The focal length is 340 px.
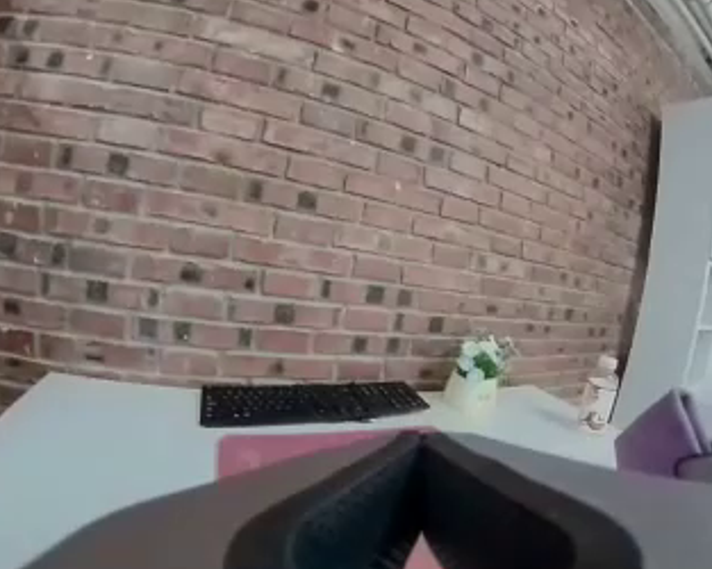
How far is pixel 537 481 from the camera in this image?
0.064m

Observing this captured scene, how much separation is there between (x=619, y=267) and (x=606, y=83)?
72.1 centimetres

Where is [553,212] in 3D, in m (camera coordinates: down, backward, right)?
(-0.220, -0.921, 0.599)

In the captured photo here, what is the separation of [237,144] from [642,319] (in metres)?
1.498

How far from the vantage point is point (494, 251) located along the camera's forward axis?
86.5cm

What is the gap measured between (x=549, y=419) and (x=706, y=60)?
2.468 m

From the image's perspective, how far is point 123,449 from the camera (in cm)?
42.9

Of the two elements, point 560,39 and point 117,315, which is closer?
point 117,315

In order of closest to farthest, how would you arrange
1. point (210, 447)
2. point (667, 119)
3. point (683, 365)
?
point (210, 447) → point (683, 365) → point (667, 119)

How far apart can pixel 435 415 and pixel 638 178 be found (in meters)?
1.260

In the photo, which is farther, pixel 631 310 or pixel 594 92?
pixel 631 310

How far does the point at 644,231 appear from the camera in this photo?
1136 mm

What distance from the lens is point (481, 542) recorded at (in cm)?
6.8

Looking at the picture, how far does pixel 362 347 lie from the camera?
780 mm

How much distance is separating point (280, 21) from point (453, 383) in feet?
2.858

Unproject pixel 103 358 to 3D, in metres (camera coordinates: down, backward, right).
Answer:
(0.143, -0.603, -0.490)

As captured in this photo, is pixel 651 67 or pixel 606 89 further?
pixel 651 67

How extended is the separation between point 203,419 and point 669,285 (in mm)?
1518

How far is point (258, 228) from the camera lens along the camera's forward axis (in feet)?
2.181

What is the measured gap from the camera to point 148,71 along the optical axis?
54.3 cm

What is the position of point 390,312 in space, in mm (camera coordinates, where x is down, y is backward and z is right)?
(66, -789, 77)

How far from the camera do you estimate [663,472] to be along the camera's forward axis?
0.734 feet

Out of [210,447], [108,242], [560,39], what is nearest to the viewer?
[210,447]
